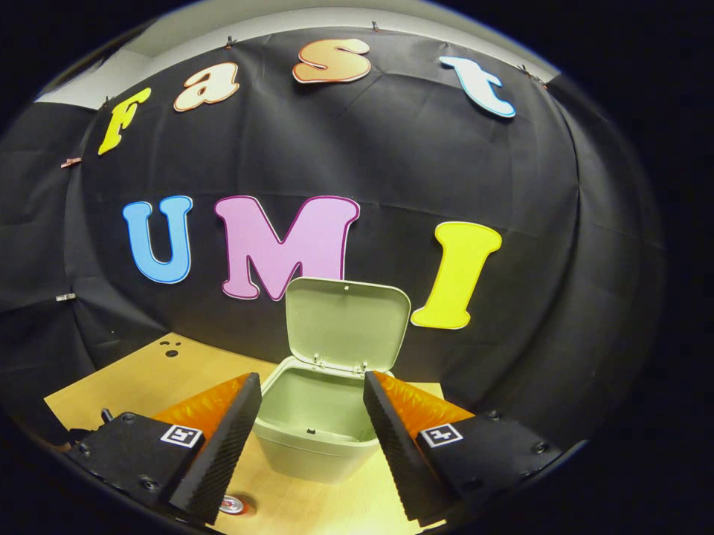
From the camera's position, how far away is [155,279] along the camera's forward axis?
0.584 meters

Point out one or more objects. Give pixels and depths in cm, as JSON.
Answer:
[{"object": "black cloth wall", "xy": [311, 163], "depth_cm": 45.8}, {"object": "open bin", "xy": [314, 423], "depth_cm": 45.3}]

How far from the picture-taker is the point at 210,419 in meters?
0.071

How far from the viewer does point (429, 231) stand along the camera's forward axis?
0.481 m

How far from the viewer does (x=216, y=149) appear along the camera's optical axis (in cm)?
45.1

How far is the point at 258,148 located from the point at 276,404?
60.9 cm

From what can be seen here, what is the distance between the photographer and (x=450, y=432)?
0.066m

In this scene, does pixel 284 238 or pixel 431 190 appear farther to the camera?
pixel 284 238

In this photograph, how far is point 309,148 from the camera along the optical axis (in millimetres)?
447

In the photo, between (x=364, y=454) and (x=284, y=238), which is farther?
(x=284, y=238)

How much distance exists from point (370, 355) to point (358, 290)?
0.131 metres

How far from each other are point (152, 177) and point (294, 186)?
471 mm

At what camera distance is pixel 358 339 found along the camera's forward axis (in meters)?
0.358

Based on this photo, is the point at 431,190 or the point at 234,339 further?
the point at 234,339

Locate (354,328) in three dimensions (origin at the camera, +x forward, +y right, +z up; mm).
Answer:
(352, -2, -104)

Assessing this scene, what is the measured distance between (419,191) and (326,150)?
213 mm

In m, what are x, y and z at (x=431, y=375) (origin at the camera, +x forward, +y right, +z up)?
(0.633, 0.240, -0.358)

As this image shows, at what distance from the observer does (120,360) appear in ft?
1.539
